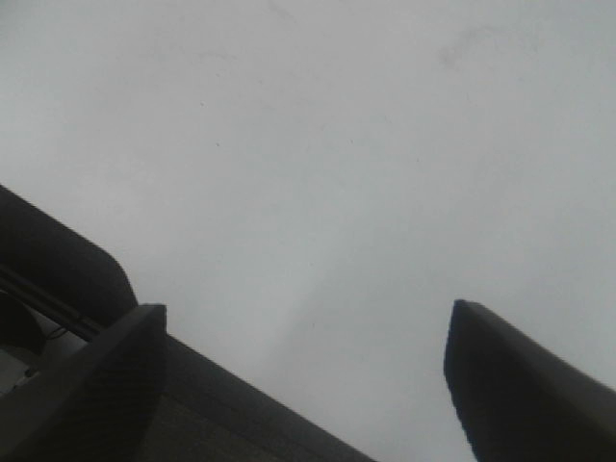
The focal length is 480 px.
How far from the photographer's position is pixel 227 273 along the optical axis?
1.146ft

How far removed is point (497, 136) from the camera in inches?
15.73

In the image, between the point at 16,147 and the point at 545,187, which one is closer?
the point at 16,147

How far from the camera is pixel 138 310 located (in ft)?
0.362

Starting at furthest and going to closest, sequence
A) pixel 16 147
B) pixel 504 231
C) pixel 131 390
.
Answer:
1. pixel 504 231
2. pixel 16 147
3. pixel 131 390

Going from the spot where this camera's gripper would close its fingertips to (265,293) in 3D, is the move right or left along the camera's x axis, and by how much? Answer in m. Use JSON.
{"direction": "left", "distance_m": 0.031}

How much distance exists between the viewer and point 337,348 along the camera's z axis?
0.354 m

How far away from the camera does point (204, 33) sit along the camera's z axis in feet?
1.216

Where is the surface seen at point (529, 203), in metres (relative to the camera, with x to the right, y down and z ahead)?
(0.182, -0.007, 0.396)

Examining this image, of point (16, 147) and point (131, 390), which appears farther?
point (16, 147)

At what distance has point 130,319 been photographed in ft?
0.342

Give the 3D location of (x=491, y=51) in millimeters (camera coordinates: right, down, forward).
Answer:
(155, -136, 410)

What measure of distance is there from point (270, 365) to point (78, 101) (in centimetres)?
23.5

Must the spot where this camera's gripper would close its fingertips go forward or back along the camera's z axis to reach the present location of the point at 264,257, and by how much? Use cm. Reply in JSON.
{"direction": "forward", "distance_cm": 23.4}

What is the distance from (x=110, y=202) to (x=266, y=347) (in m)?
0.152

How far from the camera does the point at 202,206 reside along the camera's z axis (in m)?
0.354

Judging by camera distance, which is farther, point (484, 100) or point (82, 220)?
point (484, 100)

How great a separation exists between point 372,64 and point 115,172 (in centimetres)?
21.6

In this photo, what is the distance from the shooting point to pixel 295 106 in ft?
1.229

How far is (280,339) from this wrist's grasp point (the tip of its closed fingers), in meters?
0.237

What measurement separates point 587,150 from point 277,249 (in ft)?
0.912

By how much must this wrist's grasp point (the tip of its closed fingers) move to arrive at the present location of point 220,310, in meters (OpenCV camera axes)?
(-0.063, 0.039, 0.224)

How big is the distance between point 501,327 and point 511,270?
1.014 ft

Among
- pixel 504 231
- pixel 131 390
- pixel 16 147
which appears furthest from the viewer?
pixel 504 231

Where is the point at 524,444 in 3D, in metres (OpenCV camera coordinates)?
(0.038, 0.041, 0.086)

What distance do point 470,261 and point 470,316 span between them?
288mm

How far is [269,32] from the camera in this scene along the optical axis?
38.0cm
